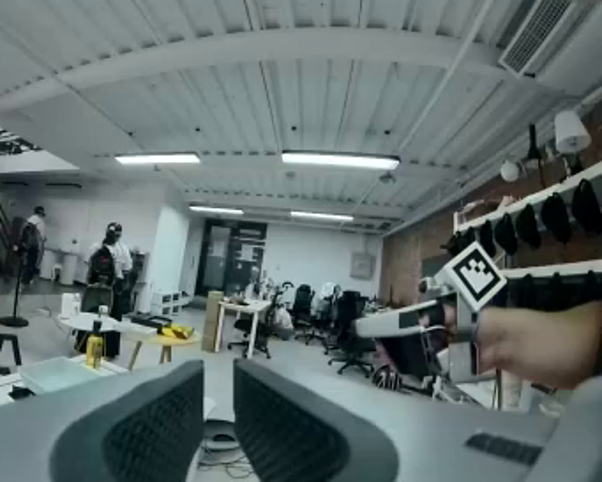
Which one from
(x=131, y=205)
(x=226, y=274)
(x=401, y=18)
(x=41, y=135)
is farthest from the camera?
(x=226, y=274)

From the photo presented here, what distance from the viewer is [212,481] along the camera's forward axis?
1199 millimetres

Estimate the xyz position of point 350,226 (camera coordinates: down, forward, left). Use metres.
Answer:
(-0.286, 5.695, -1.022)

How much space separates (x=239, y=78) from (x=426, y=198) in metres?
4.038

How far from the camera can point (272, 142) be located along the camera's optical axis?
3.287 m

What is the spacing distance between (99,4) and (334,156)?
247.6cm

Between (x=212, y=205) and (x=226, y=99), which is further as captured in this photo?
(x=212, y=205)

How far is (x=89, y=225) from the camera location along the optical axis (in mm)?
4074

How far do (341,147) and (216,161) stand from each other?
1858 mm

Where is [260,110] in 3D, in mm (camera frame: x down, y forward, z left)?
(-1361, 2599, 365)

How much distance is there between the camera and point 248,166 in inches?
158.17

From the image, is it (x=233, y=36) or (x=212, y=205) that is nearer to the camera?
(x=233, y=36)

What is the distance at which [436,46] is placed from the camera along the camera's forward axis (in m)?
1.568

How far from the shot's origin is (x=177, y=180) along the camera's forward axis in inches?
188.14

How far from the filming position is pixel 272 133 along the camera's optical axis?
306.4 cm

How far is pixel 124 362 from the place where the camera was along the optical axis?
7.390ft

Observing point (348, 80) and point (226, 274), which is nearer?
point (348, 80)

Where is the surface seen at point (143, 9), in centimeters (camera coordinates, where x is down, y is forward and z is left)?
(-161.9, 124.6, 94.4)

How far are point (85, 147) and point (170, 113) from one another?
2.003 metres

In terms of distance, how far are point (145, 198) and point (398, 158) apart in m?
4.234

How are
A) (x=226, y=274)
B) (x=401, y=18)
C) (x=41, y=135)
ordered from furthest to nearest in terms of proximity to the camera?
1. (x=226, y=274)
2. (x=41, y=135)
3. (x=401, y=18)

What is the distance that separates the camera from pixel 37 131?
7.872ft

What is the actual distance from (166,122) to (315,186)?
2.769 meters
